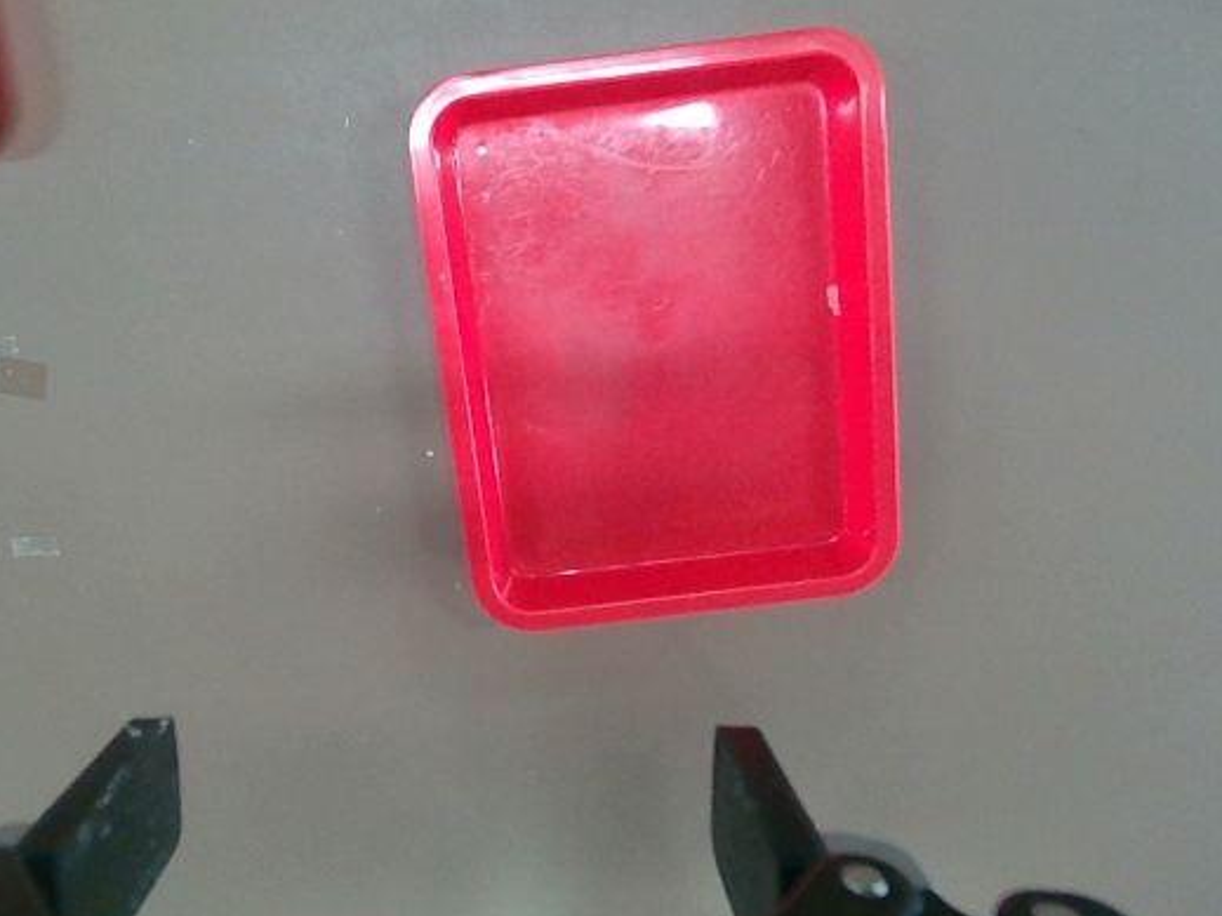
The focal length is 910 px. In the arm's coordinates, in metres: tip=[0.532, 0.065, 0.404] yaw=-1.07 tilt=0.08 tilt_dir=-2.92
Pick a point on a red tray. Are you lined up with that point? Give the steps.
Red tray: pixel (658, 227)
Going straight down, the gripper lands at: (504, 384)
Offset right in the image ≈ 0.092 m
Offset up in the image ≈ 0.093 m
Image right, in the arm's axes = (cos(yaw), sin(yaw)) = (cos(-1.07), sin(-1.07)) = (0.480, -0.877)
Image up, in the arm's axes = (-sin(yaw), cos(yaw)) = (0.877, 0.480)
Move = offset right * image right + offset up * image up = 0.092 * (0.480, -0.877) + 0.093 * (0.877, 0.480) = (0.126, -0.036) m
New position = tip + move = (0.532, 0.065) + (0.126, -0.036) = (0.658, 0.029) m
Length of the move = sqrt(0.126^2 + (-0.036)^2) = 0.131 m
Lined up (within 0.02 m)? 0.131 >= 0.02, so no
